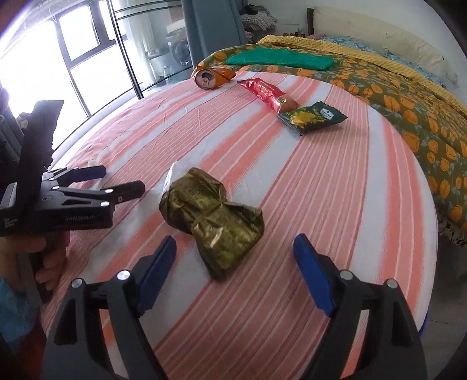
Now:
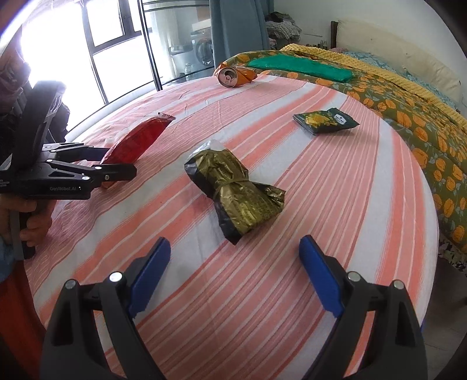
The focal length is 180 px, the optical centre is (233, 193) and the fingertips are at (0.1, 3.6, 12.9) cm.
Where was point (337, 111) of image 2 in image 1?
[323, 105]
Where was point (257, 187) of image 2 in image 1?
[235, 212]
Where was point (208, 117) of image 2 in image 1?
[188, 127]
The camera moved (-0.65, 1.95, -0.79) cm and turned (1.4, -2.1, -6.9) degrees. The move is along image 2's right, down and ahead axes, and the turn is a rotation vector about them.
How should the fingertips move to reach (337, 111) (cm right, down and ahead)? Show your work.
In image 1: (323, 105)
Lens distortion: too large to triangulate
Depth ≈ 21.5 cm
Right of the camera ≈ 15.6 cm
Down from the camera ≈ -12.2 cm
From the fingertips = (right, down, depth) − fingertips = (15.6, -12.2, 21.5) − (0.1, 3.6, 12.9) = (15.5, -15.8, 8.6) cm
Between the fingers? no
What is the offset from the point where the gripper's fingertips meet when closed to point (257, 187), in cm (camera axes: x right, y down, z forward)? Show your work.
In image 1: (235, 212)
Lens distortion: small
Without the rotation = (235, 212) rotated by (-1.4, 2.1, 6.9) degrees = (239, 217)
Disparity in y = 217 − 187 = 30 px
Pixels from centre = 217 − 193 = 24 px
Depth = (focal length × move down − pixels from centre × move ahead) ÷ disparity = (180 × 1.95 − 24 × (-0.79)) ÷ 30 = (351 − (-18.96)) ÷ 30 = 369.96 ÷ 30 = 12.3 cm
Right of the camera = (x − centre x) × depth ÷ focal length = (257 − 233) × 12.3 ÷ 180 = 1.6 cm
Down from the camera = (y − centre y) × depth ÷ focal length = (187 − 193) × 12.3 ÷ 180 = -0.4 cm
From the fingertips = (right, down, depth) − fingertips = (1.6, -0.4, 12.3) − (0.1, 3.6, 12.9) = (1.5, -4.0, -0.6) cm
Between the fingers? no
